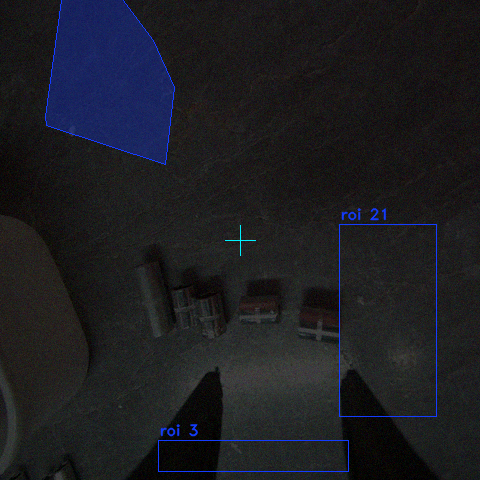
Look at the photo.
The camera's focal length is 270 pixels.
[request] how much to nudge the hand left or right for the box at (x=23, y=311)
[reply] Left by 6.5 inches
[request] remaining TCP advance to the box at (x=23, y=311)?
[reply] About 2.8 inches
